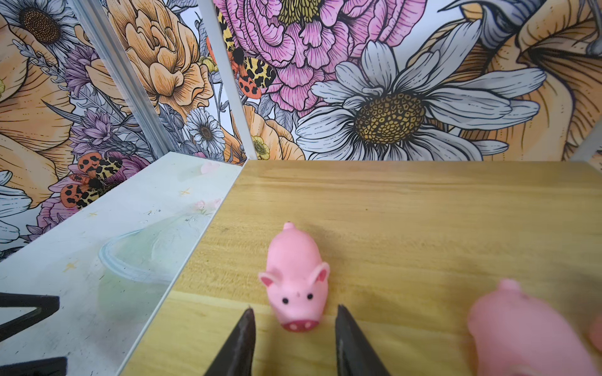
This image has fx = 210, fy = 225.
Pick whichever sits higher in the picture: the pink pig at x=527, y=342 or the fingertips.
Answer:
the fingertips
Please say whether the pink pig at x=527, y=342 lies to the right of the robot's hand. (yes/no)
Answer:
yes
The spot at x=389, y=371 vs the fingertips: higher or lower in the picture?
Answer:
lower
